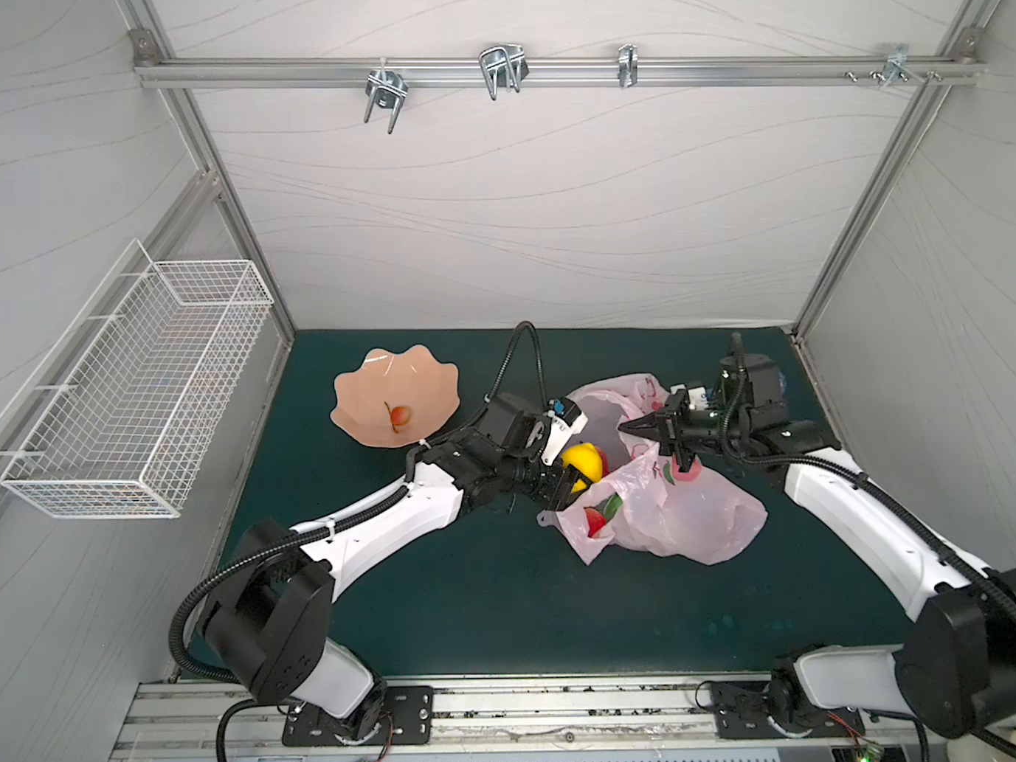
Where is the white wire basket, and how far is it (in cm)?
(112, 427), 68.5 cm
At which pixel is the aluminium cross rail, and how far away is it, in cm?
(150, 71), 78.8 cm
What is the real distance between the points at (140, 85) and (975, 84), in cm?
125.3
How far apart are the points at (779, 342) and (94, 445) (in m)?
1.28
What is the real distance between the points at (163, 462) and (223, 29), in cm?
65.4
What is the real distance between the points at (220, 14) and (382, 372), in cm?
63.5
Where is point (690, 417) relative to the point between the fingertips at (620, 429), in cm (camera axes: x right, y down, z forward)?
8.1, -2.3, -7.6
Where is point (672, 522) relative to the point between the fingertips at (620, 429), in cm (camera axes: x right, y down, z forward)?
6.5, 12.6, -4.5
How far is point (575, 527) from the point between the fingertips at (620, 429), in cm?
15.9
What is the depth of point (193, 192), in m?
0.91
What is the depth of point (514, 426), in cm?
65.5
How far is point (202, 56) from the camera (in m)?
0.83
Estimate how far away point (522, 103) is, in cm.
89.5
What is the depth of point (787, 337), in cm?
125.7
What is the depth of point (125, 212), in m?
0.78
